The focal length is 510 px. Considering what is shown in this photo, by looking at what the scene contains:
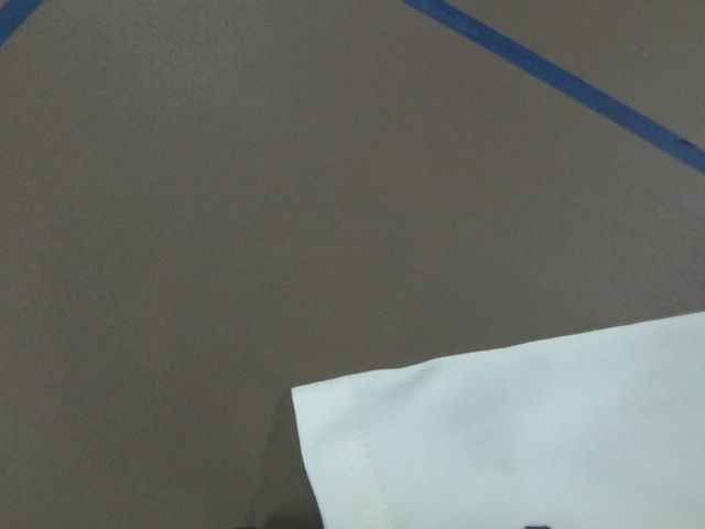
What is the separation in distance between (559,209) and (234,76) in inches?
5.03

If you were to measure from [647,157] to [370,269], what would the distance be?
118 mm

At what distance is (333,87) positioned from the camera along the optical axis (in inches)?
7.45

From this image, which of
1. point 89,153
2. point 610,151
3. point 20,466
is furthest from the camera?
point 610,151

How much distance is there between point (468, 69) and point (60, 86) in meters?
0.148

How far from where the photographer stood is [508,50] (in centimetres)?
20.1

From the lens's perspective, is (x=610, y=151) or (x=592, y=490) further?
(x=610, y=151)

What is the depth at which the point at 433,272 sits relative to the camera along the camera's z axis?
0.176m

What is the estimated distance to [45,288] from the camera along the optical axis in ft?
0.527

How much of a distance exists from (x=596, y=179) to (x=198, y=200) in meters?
0.145

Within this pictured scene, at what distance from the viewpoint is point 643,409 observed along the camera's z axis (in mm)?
165

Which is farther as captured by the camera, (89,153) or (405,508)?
(89,153)

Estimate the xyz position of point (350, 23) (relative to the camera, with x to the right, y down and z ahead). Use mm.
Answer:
(-1, -94, 197)

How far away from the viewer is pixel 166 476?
5.96 inches

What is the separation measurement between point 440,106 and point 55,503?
0.591 feet

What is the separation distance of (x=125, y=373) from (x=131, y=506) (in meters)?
0.038

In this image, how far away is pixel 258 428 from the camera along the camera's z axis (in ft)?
0.516

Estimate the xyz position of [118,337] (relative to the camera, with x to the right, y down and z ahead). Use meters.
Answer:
(-0.073, 0.022, 0.159)

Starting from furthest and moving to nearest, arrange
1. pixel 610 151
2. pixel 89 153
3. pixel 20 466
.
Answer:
pixel 610 151 → pixel 89 153 → pixel 20 466

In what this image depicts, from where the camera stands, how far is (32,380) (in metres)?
0.154

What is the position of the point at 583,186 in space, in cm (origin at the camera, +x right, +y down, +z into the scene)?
(8.6, -3.0, 19.0)

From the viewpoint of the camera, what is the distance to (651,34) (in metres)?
0.211

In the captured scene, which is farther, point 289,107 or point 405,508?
point 289,107
